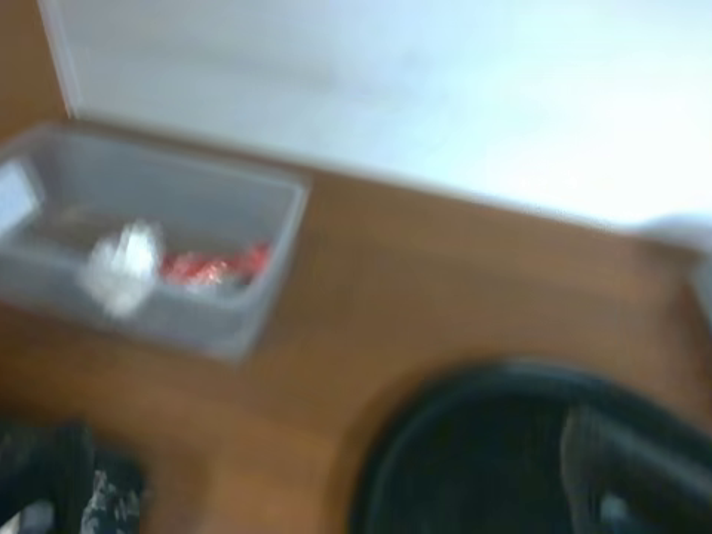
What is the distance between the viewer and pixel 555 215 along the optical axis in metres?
0.653

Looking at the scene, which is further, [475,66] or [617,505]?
[475,66]

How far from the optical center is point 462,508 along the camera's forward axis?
1.199 feet

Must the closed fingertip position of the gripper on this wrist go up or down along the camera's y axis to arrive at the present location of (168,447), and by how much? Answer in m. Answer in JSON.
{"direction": "down", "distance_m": 0.106}

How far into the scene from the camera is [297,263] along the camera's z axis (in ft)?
1.738

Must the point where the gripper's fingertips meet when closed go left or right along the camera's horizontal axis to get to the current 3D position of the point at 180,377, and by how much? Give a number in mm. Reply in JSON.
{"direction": "left", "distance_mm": 147}

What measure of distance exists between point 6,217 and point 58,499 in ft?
1.696

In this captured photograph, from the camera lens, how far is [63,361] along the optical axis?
1.328 feet

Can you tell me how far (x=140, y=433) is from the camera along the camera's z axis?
370 millimetres

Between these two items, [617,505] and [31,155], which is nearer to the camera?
[617,505]

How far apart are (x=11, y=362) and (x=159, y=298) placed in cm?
13.5

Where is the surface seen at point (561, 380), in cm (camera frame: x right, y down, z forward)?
(19.1, 10.6, 45.7)

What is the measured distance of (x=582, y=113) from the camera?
62.2 cm

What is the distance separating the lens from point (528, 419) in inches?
16.78

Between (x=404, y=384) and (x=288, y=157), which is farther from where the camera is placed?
(x=288, y=157)

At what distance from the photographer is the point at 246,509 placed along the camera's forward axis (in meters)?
0.343

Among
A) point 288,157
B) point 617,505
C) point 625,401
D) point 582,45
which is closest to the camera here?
point 617,505

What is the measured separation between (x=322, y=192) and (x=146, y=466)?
1.270 ft

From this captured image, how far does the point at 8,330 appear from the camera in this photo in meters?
0.419

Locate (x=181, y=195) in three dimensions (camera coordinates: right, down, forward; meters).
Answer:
(-0.205, -0.084, 0.555)

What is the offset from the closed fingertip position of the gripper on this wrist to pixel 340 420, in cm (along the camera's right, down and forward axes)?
(-0.8, 9.4, 30.8)

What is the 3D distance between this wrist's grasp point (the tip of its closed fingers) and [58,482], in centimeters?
4.8

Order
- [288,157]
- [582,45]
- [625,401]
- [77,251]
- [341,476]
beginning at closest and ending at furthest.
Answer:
[341,476]
[625,401]
[77,251]
[582,45]
[288,157]

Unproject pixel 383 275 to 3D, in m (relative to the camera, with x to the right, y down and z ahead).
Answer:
(0.029, 0.009, 0.533)

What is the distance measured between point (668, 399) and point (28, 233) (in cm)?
67.2

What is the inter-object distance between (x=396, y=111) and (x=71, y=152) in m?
0.415

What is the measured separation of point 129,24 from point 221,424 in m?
0.577
